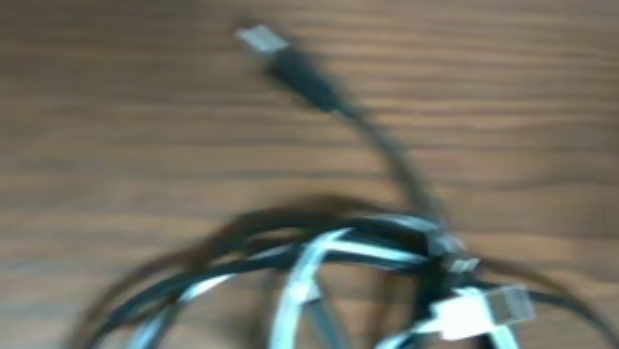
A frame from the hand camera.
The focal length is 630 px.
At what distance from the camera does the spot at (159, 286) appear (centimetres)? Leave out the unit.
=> 21
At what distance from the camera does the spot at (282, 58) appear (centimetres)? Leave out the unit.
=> 24
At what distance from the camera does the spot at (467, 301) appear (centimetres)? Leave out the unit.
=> 24
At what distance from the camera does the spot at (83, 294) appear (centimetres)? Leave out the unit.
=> 20
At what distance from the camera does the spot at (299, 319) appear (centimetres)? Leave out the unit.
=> 23
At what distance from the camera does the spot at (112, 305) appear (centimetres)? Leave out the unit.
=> 20
